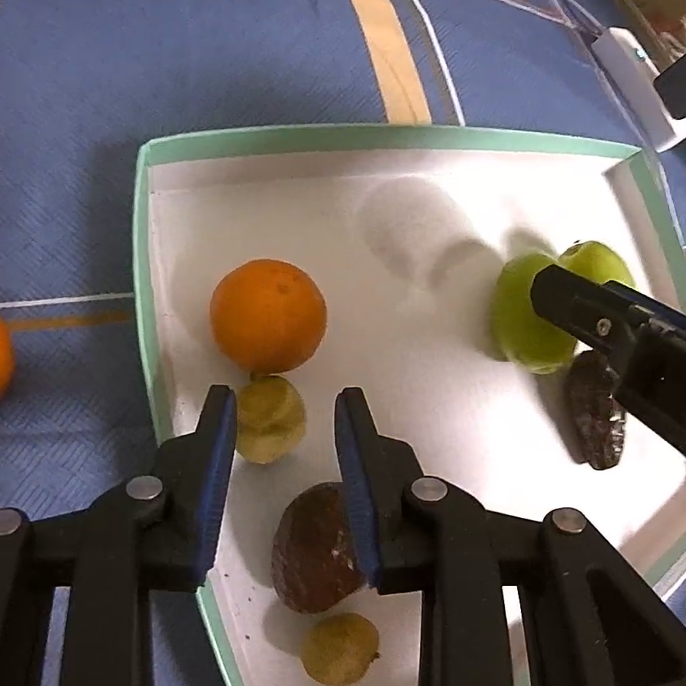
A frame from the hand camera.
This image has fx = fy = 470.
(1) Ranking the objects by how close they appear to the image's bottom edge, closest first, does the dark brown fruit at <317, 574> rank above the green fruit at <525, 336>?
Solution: Yes.
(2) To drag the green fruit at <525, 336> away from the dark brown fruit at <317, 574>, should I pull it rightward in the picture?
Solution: Yes.
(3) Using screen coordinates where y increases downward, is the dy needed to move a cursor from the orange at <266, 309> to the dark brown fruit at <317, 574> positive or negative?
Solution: Positive.
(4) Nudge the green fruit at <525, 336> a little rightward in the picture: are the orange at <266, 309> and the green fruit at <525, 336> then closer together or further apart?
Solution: Further apart.
